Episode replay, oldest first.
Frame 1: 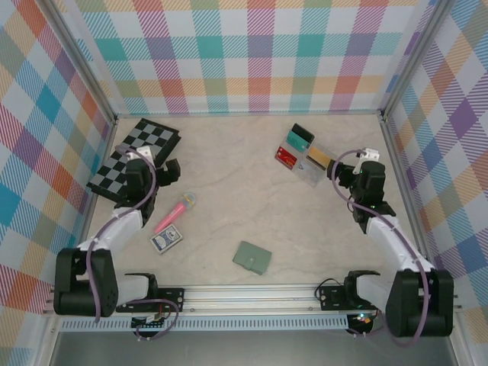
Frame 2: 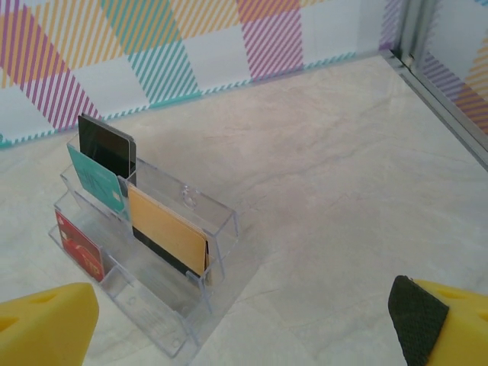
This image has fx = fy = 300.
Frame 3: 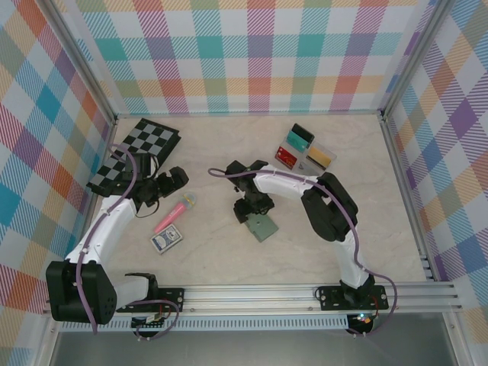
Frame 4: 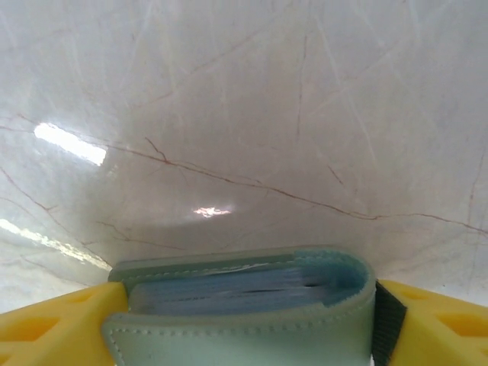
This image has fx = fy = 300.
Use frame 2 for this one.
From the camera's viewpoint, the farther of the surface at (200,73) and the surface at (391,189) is the surface at (200,73).
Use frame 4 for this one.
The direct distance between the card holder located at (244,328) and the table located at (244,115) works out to 2 inches.
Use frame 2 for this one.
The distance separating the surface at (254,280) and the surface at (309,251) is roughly 2 inches.
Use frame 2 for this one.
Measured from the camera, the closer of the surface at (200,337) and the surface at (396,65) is the surface at (200,337).
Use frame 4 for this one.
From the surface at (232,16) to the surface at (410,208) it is 3 inches.
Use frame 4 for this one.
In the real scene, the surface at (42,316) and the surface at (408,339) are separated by 3 inches, point to point.
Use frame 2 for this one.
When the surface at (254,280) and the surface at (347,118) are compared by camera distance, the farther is the surface at (347,118).
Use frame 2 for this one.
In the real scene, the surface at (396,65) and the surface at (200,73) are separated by 12 inches, point to point.
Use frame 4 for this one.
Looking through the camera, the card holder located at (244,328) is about 3 inches away.
